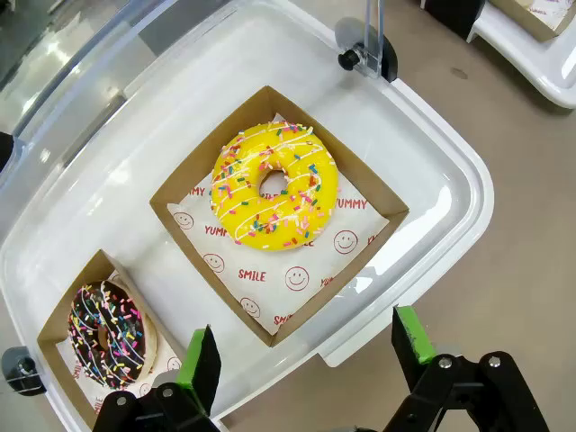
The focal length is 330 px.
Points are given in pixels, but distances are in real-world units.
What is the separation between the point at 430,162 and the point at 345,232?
84 millimetres

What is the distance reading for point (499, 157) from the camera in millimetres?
230

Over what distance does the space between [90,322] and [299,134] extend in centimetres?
22.2

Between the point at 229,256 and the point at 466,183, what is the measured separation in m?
0.18

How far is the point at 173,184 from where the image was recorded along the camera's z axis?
0.24 meters

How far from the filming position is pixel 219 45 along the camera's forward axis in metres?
0.28

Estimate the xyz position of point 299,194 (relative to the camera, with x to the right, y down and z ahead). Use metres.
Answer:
(0.008, -0.017, 0.213)

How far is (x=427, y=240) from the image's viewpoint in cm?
22.0

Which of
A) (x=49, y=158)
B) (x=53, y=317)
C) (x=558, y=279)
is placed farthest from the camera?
(x=49, y=158)

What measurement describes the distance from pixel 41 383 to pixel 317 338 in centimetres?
29.0

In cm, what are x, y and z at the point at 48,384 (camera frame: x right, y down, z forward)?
(-24.6, 16.8, 23.8)

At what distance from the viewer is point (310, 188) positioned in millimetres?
213

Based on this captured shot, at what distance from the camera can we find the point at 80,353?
22.2cm

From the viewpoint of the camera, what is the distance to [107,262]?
24.2 cm

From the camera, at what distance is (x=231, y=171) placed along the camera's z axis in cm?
22.2

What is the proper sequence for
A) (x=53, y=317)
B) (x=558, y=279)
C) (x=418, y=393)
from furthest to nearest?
1. (x=53, y=317)
2. (x=558, y=279)
3. (x=418, y=393)

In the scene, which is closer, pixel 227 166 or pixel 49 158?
pixel 227 166

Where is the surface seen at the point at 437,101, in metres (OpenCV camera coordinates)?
(0.128, -0.102, 0.245)

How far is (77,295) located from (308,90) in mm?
261

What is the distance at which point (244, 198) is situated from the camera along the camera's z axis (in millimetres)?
219

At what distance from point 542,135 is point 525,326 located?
0.17 metres

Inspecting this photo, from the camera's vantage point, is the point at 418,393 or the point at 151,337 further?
the point at 151,337
